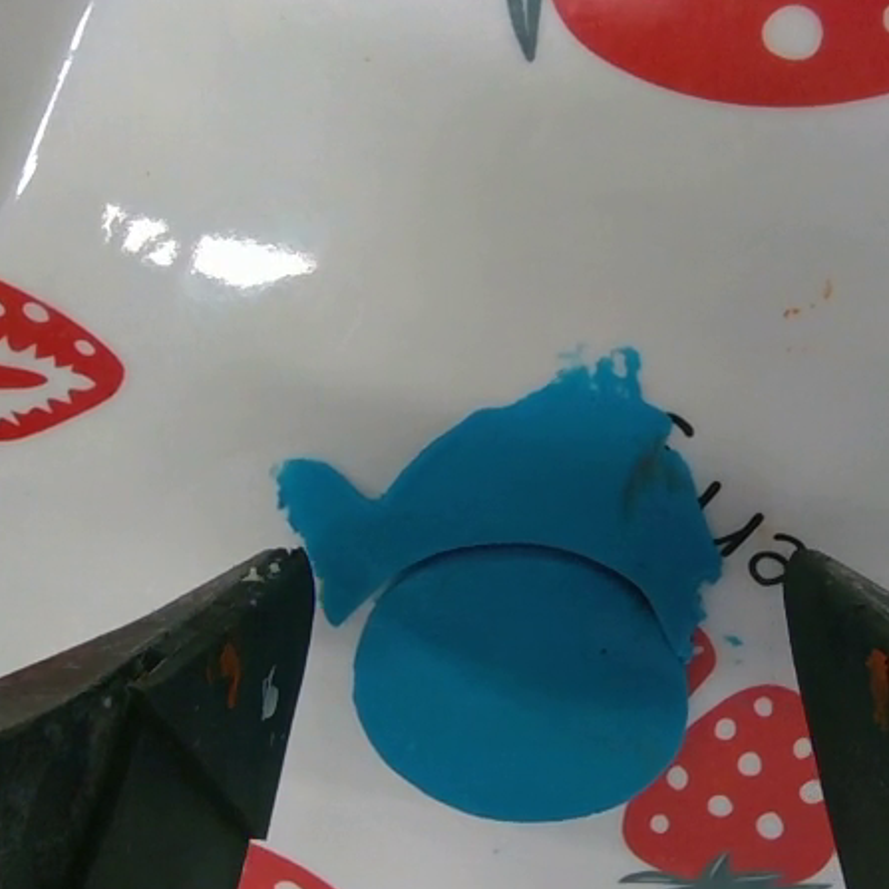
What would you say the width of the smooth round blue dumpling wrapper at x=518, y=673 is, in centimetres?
6.3 cm, roughly.

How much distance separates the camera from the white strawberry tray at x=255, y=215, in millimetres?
133 mm from the camera.

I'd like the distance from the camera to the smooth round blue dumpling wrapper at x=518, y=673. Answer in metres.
The camera is 0.162 m from the smooth round blue dumpling wrapper at x=518, y=673.

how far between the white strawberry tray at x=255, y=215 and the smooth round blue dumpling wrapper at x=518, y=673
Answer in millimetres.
About 92 mm apart.

